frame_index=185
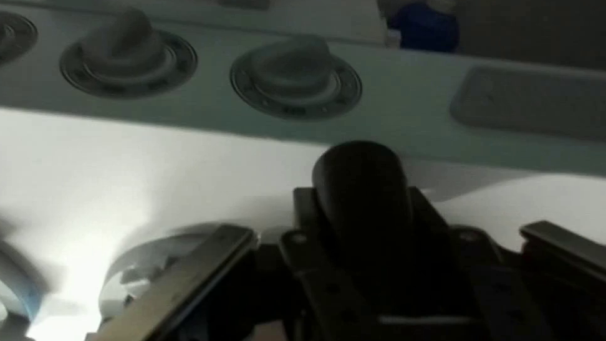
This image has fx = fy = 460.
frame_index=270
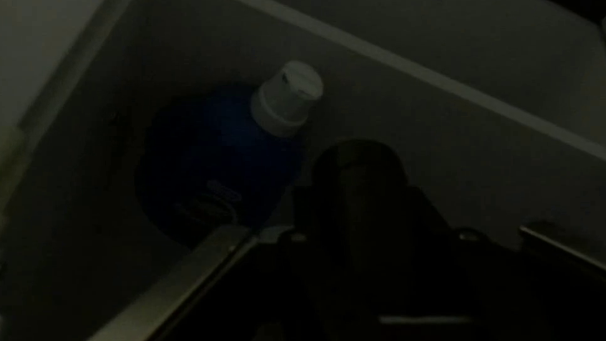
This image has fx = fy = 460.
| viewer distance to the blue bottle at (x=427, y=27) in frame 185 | 37.9 cm |
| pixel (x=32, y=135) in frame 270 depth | 12.3 cm |
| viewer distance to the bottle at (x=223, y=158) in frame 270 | 19.7 cm |
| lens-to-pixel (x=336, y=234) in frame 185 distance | 13.9 cm |
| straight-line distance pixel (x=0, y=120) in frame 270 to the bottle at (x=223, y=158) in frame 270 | 9.4 cm |
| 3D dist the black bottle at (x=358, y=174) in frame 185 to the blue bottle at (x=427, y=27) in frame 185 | 26.9 cm |
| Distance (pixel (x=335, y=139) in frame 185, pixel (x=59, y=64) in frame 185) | 12.6 cm |
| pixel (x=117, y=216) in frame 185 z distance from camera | 20.8 cm |
